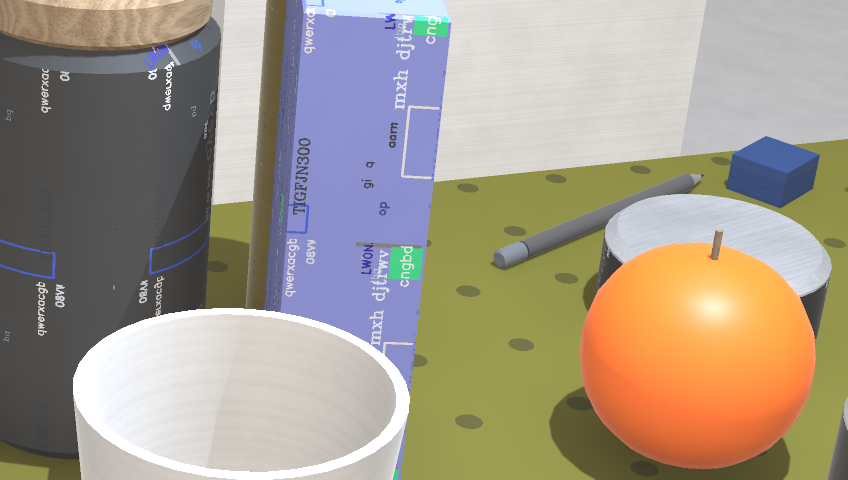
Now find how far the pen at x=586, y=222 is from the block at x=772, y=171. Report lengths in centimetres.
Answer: 9.9
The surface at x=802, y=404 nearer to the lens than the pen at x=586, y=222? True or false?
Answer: true
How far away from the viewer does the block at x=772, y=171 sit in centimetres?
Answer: 84.3
